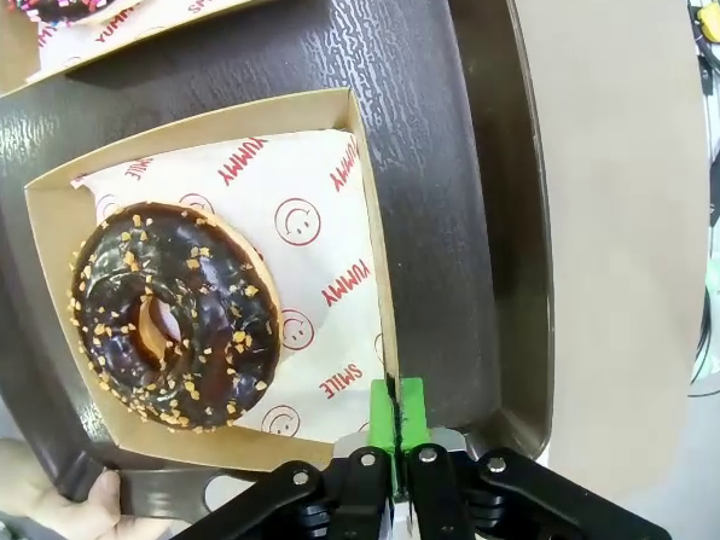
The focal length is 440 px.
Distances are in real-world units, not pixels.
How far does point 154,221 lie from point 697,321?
598 millimetres

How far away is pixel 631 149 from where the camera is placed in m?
0.38

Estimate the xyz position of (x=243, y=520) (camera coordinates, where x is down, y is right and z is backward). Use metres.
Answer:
(0.055, -0.025, -0.083)

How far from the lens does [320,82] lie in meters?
0.19

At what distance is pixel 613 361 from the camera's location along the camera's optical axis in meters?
0.46

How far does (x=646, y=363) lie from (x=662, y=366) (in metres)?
0.03

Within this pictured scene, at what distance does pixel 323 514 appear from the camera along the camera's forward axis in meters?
0.10

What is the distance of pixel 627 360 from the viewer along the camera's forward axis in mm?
458

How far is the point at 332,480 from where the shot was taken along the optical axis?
0.10m

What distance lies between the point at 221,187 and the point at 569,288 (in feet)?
1.25

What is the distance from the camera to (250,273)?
15.4 centimetres

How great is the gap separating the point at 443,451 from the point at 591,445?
52.8 cm

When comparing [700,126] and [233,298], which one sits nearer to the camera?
[233,298]

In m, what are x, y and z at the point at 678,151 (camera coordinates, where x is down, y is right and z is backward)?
(-0.132, 0.349, -0.378)

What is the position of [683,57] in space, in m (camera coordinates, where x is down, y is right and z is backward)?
(-0.235, 0.353, -0.344)

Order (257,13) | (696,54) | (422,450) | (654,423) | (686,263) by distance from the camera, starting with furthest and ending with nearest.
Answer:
(654,423) > (686,263) > (696,54) > (257,13) > (422,450)

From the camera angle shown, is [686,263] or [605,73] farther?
[686,263]

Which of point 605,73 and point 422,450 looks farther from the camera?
point 605,73

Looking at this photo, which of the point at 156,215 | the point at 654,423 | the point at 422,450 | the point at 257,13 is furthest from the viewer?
the point at 654,423

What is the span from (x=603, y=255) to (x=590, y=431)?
0.24m

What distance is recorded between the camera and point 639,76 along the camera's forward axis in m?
0.35

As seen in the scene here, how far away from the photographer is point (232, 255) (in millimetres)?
152

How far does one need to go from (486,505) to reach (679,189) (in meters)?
0.47
